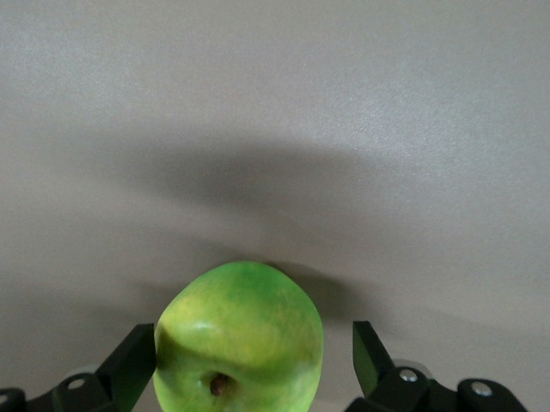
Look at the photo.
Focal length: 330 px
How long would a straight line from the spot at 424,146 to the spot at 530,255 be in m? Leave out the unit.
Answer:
0.080
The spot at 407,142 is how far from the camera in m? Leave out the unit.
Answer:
0.171
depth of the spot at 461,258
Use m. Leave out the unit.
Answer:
0.177
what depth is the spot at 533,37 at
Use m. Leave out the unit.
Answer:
0.155
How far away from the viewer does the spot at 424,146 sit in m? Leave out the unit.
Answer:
0.170
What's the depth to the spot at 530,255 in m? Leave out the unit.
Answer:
0.172
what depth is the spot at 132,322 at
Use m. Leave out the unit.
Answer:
0.214
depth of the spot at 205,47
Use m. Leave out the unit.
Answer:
0.178
